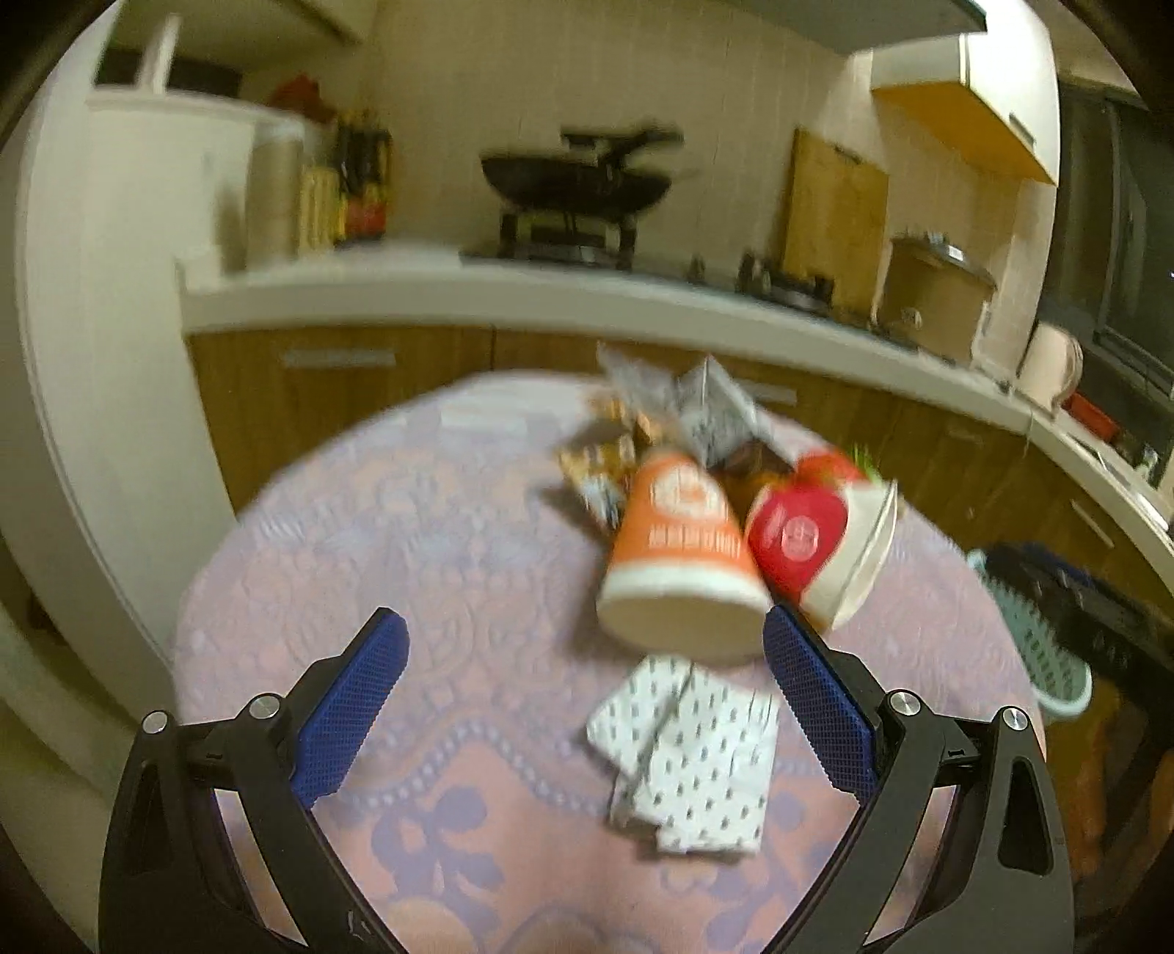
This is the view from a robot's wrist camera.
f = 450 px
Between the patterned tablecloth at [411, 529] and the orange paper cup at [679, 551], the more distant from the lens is the patterned tablecloth.
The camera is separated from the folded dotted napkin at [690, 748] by 16.1 centimeters.
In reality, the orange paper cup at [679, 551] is 7.5 centimeters wide.
